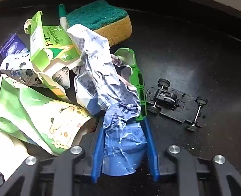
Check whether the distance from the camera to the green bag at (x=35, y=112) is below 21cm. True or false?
True.
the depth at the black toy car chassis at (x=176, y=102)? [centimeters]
Its depth is about 15.0cm.
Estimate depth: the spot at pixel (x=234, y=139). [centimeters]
It's roughly 13.4cm from the lens.
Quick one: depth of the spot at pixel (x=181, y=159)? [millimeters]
Roughly 70mm from the viewpoint.
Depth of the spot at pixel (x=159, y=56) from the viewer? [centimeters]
Its depth is about 17.8cm.
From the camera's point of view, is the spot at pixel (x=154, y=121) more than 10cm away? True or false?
True.
